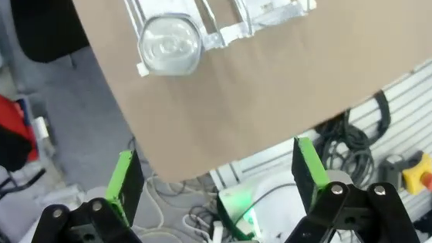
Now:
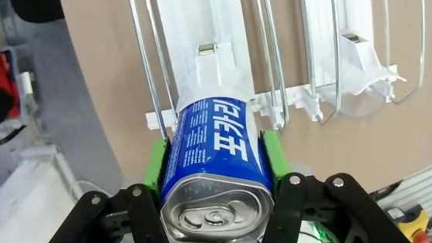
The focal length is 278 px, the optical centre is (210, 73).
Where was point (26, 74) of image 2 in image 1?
[40, 119]
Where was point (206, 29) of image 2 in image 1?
out of view
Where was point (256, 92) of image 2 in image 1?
[208, 33]
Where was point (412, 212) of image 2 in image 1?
[414, 159]
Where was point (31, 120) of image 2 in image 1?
[50, 164]
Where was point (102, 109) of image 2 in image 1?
[107, 69]
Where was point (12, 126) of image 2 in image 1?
[33, 170]
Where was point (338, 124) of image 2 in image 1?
[279, 49]
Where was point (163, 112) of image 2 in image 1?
[148, 60]
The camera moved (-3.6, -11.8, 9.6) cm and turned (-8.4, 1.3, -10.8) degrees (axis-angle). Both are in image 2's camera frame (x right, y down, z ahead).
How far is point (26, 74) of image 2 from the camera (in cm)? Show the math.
Same point in image 1: (40, 119)
Lens distortion: too large to triangulate
Depth ≈ 110.1 cm
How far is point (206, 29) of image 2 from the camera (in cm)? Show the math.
Same point in image 1: out of view, so can't triangulate
Depth ≈ 22.1 cm
